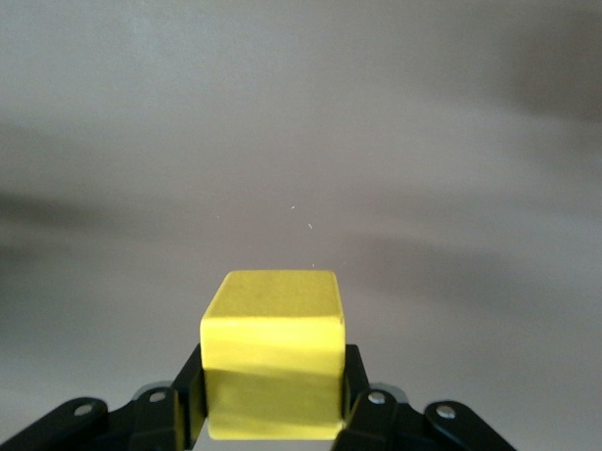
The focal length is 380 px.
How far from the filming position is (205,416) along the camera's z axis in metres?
0.14

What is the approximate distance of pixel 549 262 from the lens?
440mm

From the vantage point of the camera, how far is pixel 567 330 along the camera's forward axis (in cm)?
46.4

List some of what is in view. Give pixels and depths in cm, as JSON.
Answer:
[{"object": "block", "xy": [274, 367], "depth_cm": 13.1}]

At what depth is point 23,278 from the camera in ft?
1.64

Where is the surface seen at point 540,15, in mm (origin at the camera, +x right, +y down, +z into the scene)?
(235, -206, 367)

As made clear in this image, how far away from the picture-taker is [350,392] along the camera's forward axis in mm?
122

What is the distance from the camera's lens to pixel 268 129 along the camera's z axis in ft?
1.37

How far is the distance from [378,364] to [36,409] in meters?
0.51

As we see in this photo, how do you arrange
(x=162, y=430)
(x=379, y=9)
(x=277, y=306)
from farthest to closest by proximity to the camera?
(x=379, y=9)
(x=277, y=306)
(x=162, y=430)

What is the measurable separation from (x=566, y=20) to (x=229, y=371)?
447 millimetres

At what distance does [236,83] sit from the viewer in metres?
0.41

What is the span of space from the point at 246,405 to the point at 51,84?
0.45m

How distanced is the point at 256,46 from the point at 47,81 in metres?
0.24

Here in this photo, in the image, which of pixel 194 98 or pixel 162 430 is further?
pixel 194 98

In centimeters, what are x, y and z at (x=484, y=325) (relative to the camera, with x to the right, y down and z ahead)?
(23.0, 12.6, 47.0)

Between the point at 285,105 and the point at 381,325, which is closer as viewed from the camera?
the point at 285,105

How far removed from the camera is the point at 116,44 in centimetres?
40.4
